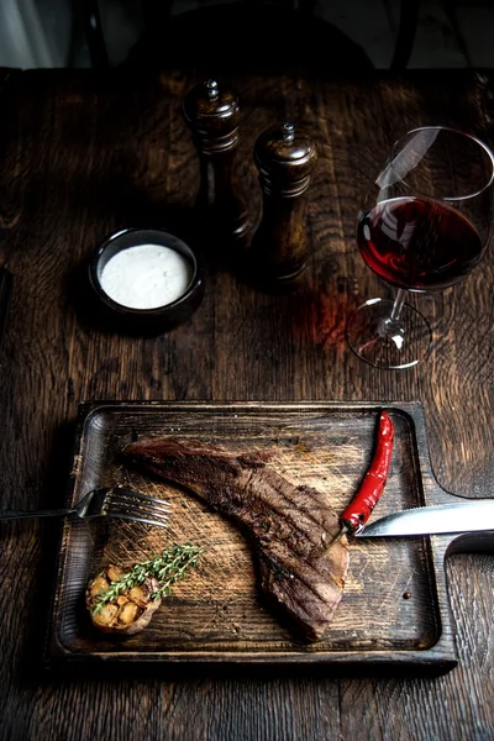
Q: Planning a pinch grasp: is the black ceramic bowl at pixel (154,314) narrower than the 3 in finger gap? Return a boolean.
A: false
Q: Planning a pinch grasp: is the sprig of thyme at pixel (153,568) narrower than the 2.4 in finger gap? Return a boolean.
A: true
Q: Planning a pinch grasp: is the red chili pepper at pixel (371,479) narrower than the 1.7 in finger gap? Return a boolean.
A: true
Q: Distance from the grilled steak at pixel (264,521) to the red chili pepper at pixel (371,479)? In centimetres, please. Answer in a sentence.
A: The red chili pepper at pixel (371,479) and the grilled steak at pixel (264,521) are 9.8 cm apart.
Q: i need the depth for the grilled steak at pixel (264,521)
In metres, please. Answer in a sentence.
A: From the viewpoint of this photo, the grilled steak at pixel (264,521) is 0.979 m away.
